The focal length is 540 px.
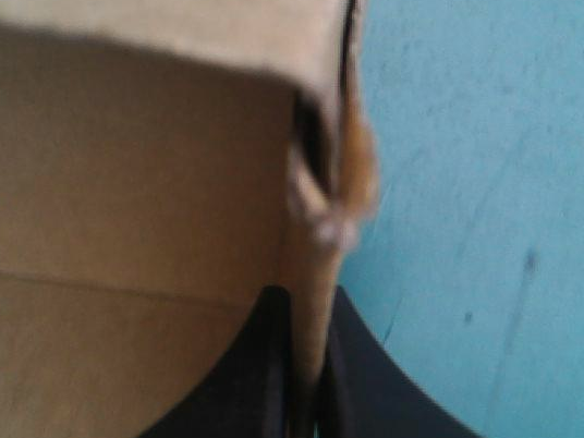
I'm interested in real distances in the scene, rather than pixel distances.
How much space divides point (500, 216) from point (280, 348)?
6.61 inches

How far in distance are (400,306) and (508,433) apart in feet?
0.231

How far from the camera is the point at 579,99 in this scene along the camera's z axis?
0.227 meters

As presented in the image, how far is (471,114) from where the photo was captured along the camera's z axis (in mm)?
229

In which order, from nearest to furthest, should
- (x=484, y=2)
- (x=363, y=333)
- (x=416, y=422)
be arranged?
1. (x=416, y=422)
2. (x=363, y=333)
3. (x=484, y=2)

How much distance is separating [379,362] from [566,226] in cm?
17.6

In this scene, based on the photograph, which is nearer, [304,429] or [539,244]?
[304,429]

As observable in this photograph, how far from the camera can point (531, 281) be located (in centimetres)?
23.4

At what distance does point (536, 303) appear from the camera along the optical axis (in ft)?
0.768

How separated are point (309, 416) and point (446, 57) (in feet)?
0.577

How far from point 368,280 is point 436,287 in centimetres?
2.9

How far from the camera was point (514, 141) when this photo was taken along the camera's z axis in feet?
0.751

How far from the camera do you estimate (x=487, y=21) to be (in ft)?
0.739

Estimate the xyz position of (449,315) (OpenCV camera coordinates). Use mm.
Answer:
(68, 41, 236)

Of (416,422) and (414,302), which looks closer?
(416,422)

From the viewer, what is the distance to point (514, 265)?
23.3cm

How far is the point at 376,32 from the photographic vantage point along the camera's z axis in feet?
0.744

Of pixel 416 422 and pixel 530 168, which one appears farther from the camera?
pixel 530 168

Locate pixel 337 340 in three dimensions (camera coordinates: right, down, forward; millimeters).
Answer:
(8, 21, 95)

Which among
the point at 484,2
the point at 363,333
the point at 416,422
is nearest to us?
the point at 416,422

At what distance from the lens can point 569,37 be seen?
0.225 meters

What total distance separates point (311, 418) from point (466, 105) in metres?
0.169

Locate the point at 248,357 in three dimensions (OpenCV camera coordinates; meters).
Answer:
(-0.007, 0.023, 0.090)
